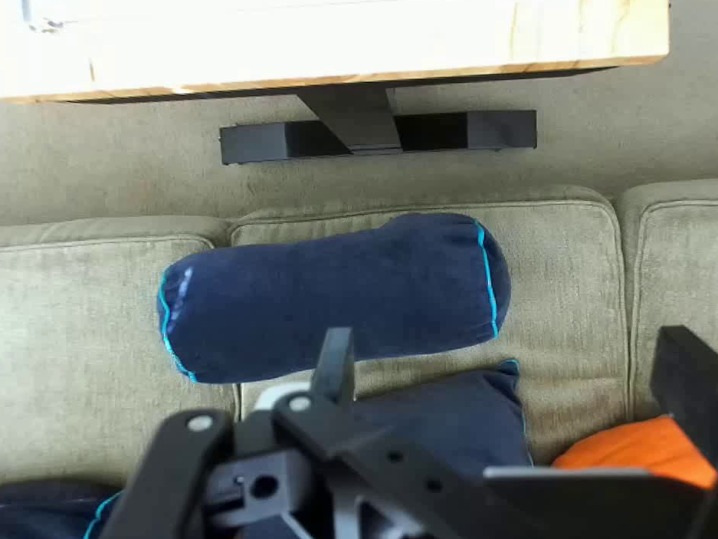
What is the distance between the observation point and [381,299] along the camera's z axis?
0.64 metres

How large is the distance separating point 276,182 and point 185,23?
2.427 feet

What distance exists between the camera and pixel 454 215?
0.67 m

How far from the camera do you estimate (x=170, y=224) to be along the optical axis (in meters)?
0.83

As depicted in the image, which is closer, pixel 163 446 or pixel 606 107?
pixel 163 446

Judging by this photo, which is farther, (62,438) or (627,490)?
(62,438)

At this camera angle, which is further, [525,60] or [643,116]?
[643,116]

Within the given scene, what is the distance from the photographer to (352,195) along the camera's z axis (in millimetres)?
1197

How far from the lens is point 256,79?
1.563 feet

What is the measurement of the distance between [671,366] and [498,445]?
1.935ft

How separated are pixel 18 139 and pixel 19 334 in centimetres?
61.3

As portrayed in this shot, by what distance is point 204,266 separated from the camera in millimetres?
673

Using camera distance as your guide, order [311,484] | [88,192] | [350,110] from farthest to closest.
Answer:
1. [88,192]
2. [350,110]
3. [311,484]

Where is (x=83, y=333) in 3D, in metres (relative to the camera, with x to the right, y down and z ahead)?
(-0.386, 0.090, 0.825)

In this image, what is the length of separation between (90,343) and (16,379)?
12.3 centimetres

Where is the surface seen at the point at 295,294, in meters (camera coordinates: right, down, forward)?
(-0.071, 0.028, 0.646)

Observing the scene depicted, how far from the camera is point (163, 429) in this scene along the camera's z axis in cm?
10.8

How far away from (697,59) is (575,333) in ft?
2.47

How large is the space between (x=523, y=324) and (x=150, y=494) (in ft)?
2.41

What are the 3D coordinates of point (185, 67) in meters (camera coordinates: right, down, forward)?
(-0.143, -0.167, 0.482)

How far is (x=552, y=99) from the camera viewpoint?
1.15m

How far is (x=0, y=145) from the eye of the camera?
4.151 ft

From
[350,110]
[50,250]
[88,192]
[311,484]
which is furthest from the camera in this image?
[88,192]
